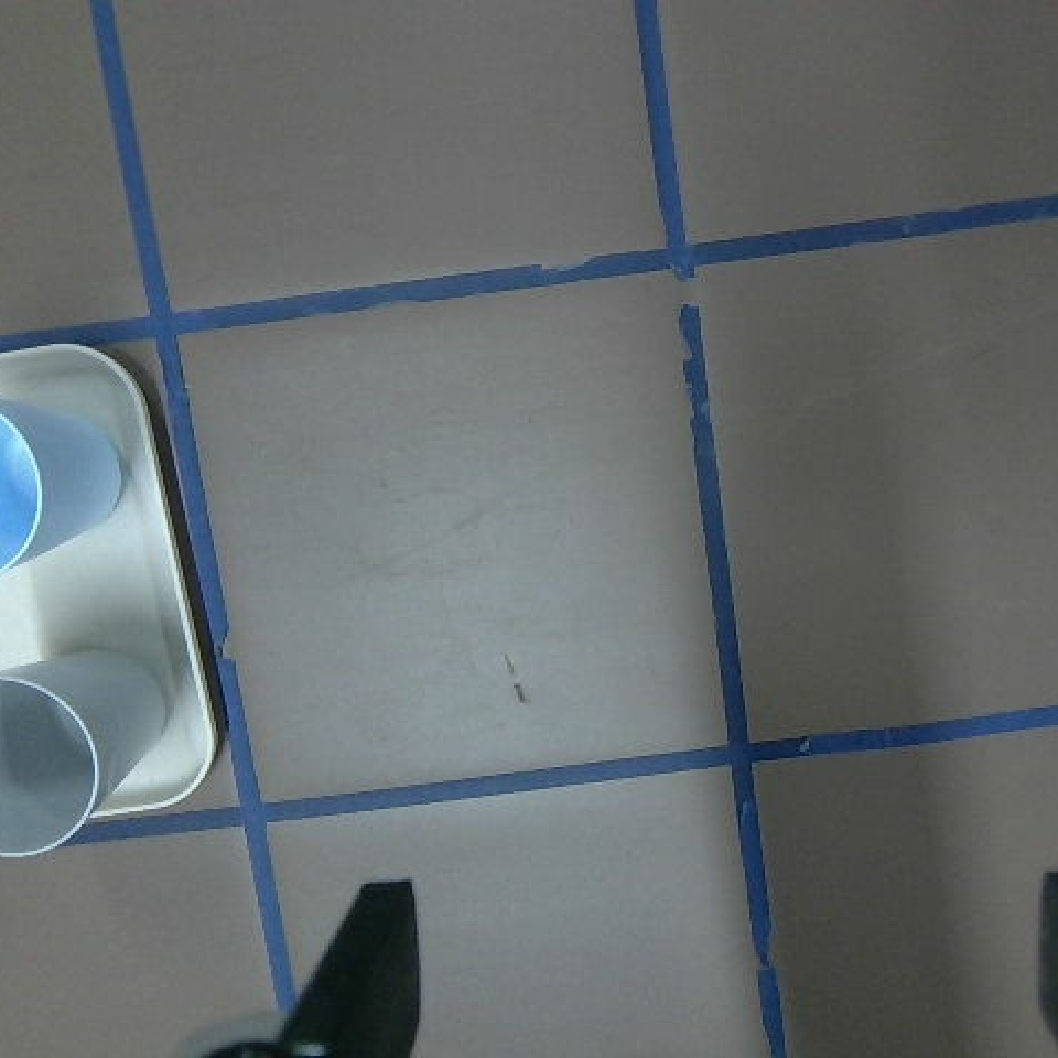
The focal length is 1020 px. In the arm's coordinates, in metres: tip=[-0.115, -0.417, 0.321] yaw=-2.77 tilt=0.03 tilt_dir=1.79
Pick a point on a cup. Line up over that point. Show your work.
Cup: at (36, 739)
Spot straight below the gripper: (672, 560)
Offset right in the picture ≈ -0.293 m
Offset up in the picture ≈ -0.076 m
Picture right, in the arm's axes = (cos(yaw), sin(yaw)) = (cos(-2.77), sin(-2.77)) = (-0.932, -0.363)
Picture up, in the arm's axes = (-sin(yaw), cos(yaw)) = (0.363, -0.932)
Move = offset right * picture right + offset up * picture up = -0.293 * (-0.932, -0.363) + (-0.076) * (0.363, -0.932) = (0.245, 0.177) m
New position = tip + move = (-0.115, -0.417) + (0.245, 0.177) = (0.130, -0.240) m
Length of the move = sqrt(0.245^2 + 0.177^2) = 0.302 m
Lined up before moving (within 0.02 m)? 0.302 >= 0.02, so no
